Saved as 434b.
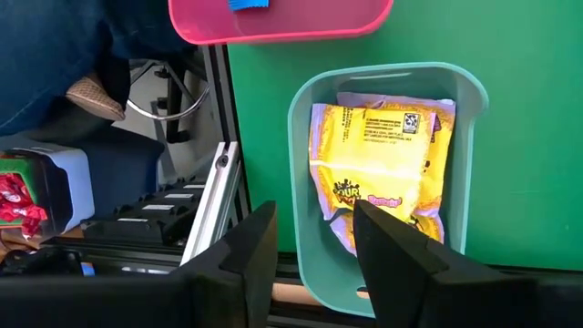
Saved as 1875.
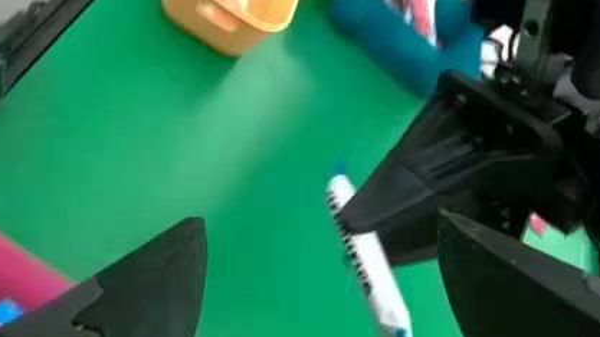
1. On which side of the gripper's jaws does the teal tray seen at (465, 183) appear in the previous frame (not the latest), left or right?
Right.
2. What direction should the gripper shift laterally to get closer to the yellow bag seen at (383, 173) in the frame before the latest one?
Right.
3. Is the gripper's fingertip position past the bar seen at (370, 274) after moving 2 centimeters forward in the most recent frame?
No.
